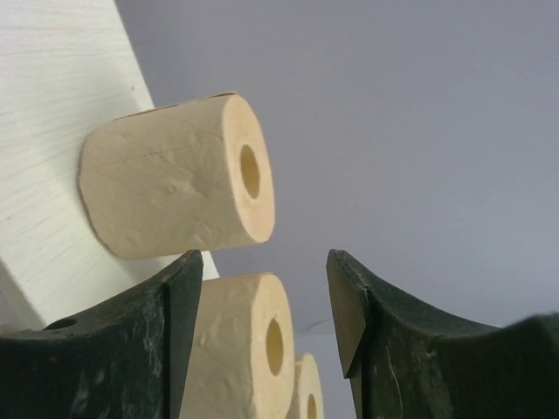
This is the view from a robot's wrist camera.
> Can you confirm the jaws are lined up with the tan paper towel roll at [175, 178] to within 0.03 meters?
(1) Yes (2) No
2
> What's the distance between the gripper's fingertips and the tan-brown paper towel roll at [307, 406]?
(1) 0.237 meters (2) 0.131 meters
1
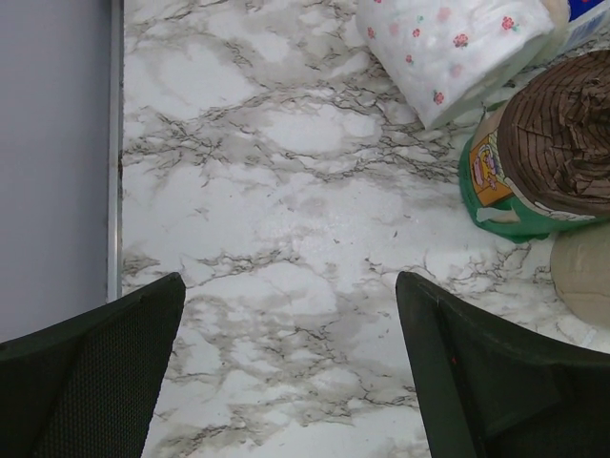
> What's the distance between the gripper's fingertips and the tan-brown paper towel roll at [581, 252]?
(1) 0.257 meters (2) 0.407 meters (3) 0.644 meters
1
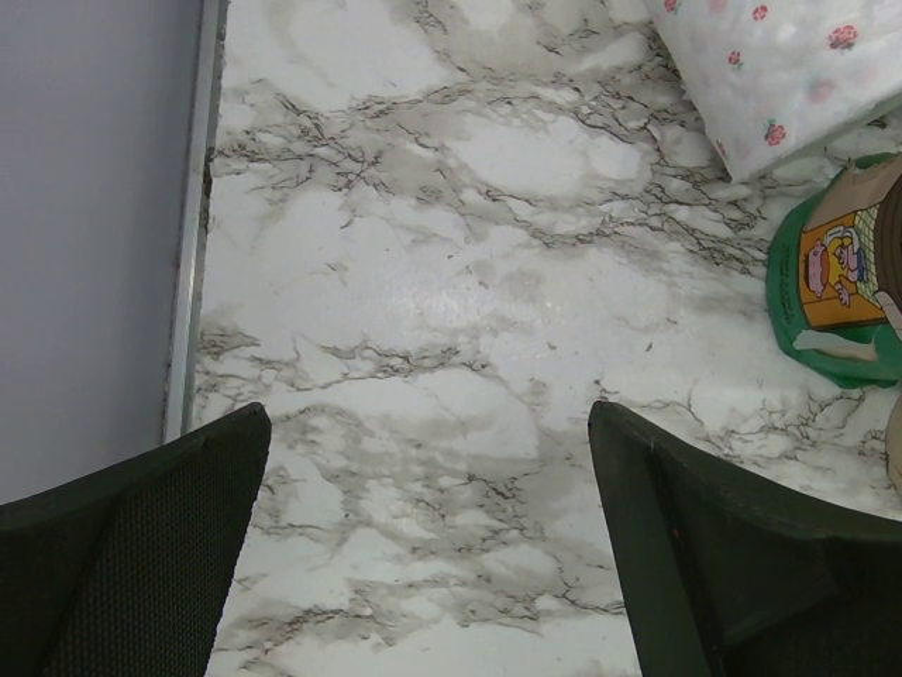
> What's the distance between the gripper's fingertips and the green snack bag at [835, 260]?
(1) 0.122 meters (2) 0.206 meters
2
